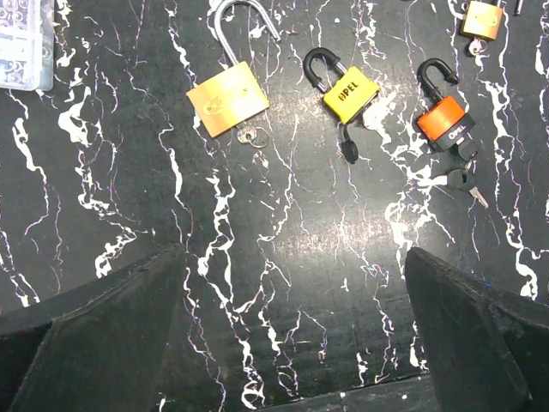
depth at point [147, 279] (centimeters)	11.6
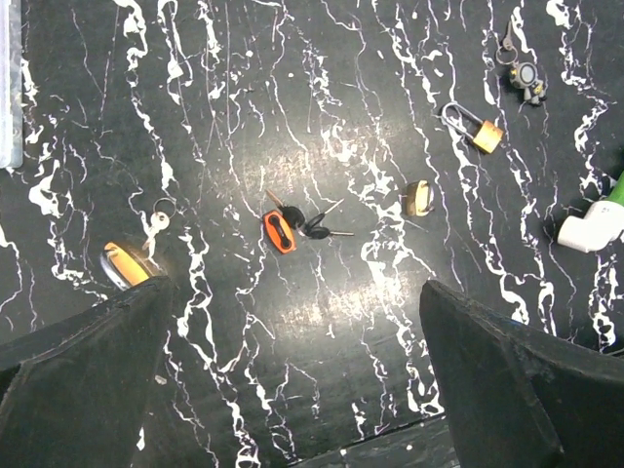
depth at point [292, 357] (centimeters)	46.2
